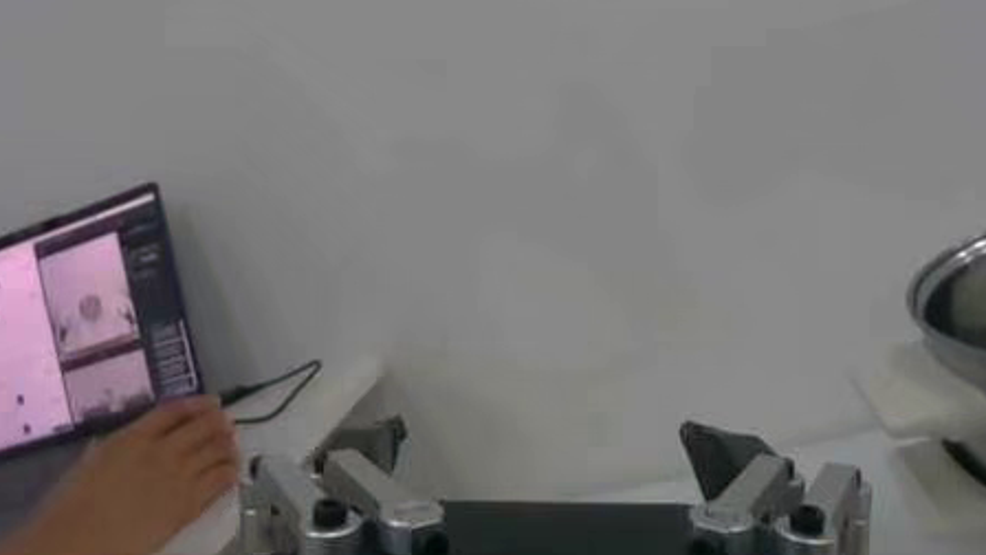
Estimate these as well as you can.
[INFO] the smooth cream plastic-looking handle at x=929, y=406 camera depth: 13.3 inches.
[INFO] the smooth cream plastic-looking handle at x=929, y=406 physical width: 1.7 inches.
